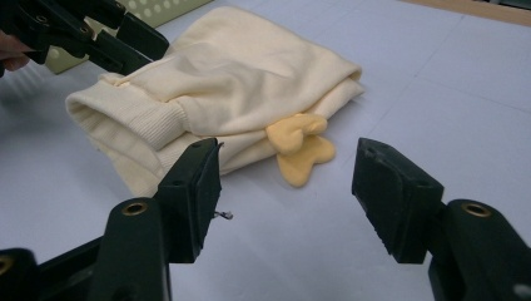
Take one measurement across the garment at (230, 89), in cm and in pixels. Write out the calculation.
True size: about 18.7 cm
Opposite edges: (111, 160), (309, 42)
Size in the image = sqrt((309 - 111)^2 + (160 - 42)^2) = 230 px
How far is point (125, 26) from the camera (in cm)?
22.9
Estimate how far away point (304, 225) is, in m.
0.169
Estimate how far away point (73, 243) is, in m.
0.173
